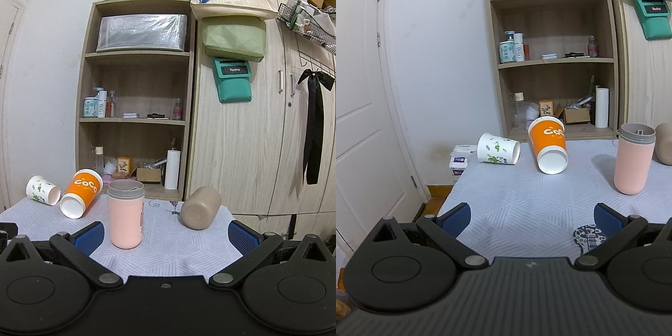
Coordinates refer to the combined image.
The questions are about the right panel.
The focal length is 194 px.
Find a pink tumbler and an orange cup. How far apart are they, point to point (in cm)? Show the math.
Pink tumbler: pixel (634, 158), depth ≈ 26.4 cm
Orange cup: pixel (550, 144), depth ≈ 36.7 cm
Gap across the image ≈ 12.3 cm
Depth gap = 36.7 - 26.4 = 10.3 cm
Distance = sqrt(gap across the image^2 + depth gap^2) = sqrt(12.3^2 + 10.3^2) = 16.0 cm
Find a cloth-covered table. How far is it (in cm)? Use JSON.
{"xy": [528, 196], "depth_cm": 32.8}
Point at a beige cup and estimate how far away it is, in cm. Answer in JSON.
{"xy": [669, 147], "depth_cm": 34.1}
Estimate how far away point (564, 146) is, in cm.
38.5
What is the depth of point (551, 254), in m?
0.221
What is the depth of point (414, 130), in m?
1.223
